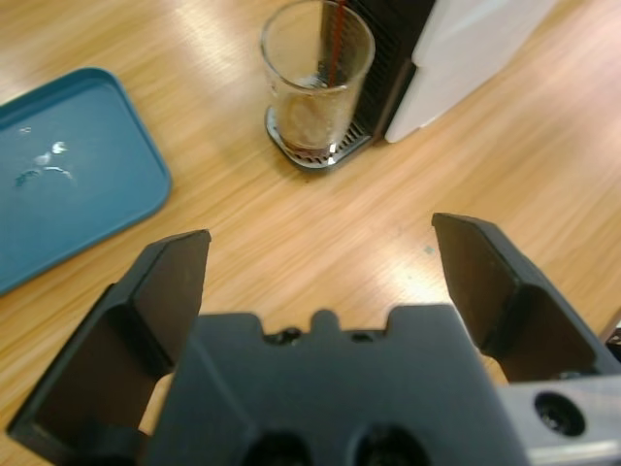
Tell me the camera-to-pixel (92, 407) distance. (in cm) The camera is 6.2 cm from pixel (92, 407).
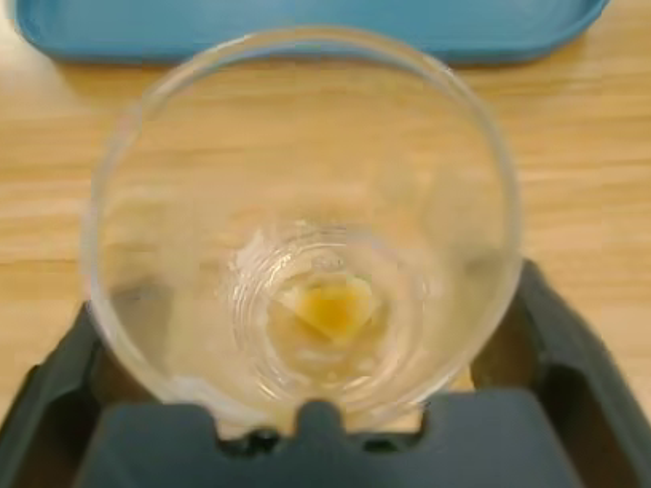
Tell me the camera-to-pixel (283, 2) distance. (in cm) The camera is 20.5 cm from pixel (283, 2).
